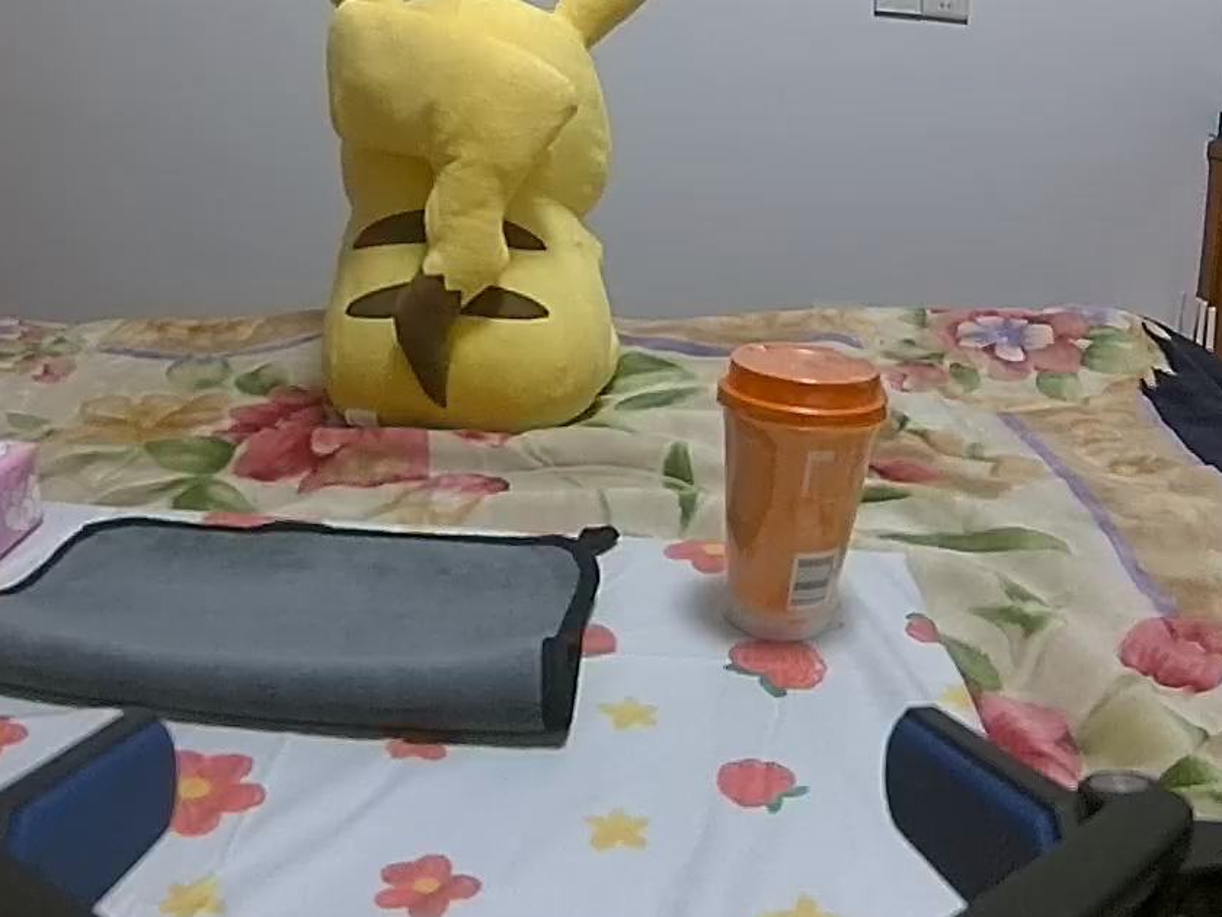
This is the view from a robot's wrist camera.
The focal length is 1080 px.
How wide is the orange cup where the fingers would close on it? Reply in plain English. The span of the orange cup from edge to edge is 6.5 centimetres.
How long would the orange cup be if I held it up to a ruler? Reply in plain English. A ruler laid along the orange cup would read about 14.3 centimetres.
